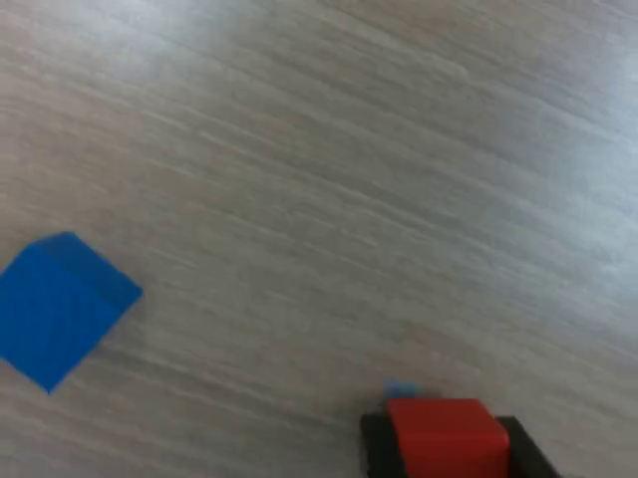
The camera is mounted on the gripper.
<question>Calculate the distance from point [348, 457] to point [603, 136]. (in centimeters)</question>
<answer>11.5 cm.</answer>
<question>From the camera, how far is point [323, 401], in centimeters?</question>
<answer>17.1 cm.</answer>
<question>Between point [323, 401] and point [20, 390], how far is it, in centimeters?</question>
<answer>8.1 cm.</answer>
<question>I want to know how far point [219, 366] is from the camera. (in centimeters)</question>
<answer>16.7 cm.</answer>
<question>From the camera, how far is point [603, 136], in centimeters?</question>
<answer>17.1 cm.</answer>
